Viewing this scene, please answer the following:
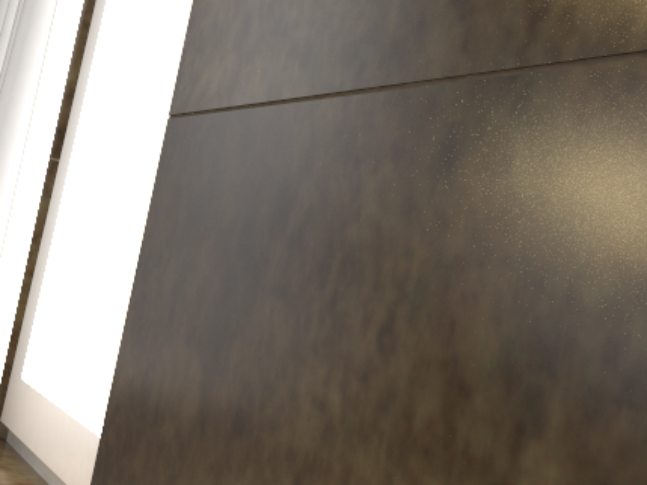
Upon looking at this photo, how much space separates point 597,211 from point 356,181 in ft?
0.62

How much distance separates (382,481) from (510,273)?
113 millimetres

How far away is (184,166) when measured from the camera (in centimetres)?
87

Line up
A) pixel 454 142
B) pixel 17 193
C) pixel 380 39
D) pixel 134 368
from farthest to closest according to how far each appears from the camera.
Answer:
pixel 17 193 > pixel 134 368 > pixel 380 39 > pixel 454 142

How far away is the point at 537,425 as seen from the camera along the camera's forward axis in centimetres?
47

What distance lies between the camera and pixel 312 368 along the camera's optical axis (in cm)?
64

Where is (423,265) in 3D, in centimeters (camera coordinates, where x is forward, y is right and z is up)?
(56, 4, -1)

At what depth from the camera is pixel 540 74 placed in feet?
1.66

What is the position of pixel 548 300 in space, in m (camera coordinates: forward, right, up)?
(0.48, 0.08, -0.02)

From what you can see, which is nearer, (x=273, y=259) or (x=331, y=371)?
(x=331, y=371)

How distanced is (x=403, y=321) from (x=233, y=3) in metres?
0.35

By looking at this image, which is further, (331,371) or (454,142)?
(331,371)

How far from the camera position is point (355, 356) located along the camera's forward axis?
0.60 m

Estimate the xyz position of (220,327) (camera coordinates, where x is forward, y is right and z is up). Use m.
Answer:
(0.76, -0.06, -0.05)

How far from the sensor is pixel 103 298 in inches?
68.5

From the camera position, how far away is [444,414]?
529 mm

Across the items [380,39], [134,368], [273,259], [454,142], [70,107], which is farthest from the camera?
[70,107]

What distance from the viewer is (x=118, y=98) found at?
66.6 inches

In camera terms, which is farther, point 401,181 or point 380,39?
point 380,39

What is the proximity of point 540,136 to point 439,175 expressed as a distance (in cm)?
7

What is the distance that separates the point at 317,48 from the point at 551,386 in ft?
0.95

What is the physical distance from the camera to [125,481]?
2.80ft

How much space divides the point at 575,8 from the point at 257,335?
0.94 feet
